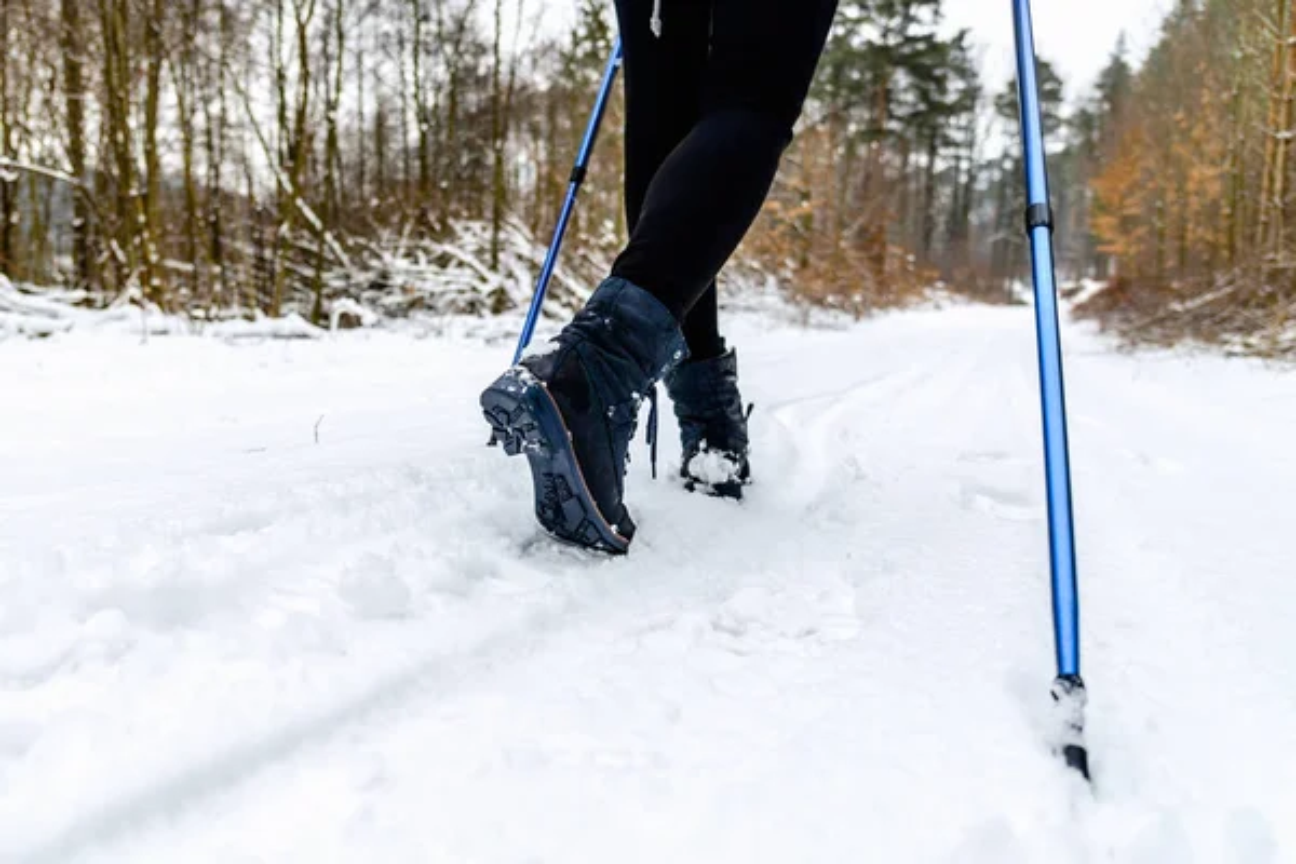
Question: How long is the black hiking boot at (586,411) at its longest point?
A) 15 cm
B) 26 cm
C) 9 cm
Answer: B

